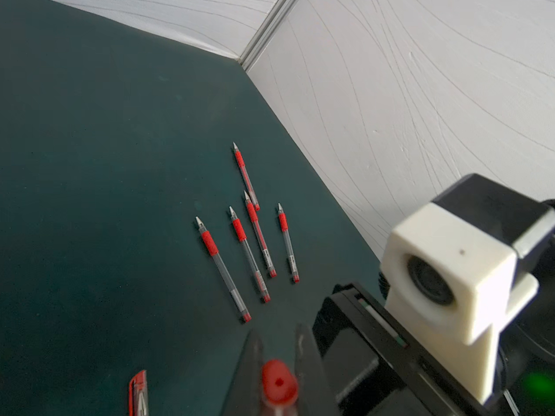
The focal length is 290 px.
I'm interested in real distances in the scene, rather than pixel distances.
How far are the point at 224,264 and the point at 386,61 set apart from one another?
1.799 feet

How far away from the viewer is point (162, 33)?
593 millimetres

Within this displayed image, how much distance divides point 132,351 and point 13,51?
35.2 centimetres

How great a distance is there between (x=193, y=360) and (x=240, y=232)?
163 millimetres

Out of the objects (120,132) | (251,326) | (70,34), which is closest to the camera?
(251,326)

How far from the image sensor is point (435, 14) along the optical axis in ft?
1.863

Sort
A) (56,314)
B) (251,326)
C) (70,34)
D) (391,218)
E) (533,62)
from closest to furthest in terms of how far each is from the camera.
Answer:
(56,314) → (251,326) → (70,34) → (533,62) → (391,218)

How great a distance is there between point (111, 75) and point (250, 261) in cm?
32.9

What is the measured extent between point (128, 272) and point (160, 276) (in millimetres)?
32

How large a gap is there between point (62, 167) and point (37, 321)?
146 millimetres

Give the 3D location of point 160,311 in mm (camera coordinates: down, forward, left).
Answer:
(91, 290, 113)

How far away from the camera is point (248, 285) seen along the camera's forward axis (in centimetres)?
38.0

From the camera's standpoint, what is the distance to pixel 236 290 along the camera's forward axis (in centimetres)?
35.6

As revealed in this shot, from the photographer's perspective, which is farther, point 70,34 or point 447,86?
point 447,86

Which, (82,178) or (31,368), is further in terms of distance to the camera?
(82,178)

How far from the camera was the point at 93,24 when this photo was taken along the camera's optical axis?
0.454 meters

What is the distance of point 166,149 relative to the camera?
1.357 feet

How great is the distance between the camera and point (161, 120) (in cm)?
43.9

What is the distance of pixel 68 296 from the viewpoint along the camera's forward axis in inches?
9.69

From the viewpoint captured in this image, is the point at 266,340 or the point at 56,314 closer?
the point at 56,314

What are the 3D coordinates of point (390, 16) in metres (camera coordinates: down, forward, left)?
(-0.392, 0.612, -0.245)

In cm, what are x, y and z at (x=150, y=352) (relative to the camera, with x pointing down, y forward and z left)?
(11.7, 26.6, 11.2)

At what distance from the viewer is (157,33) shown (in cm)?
58.9
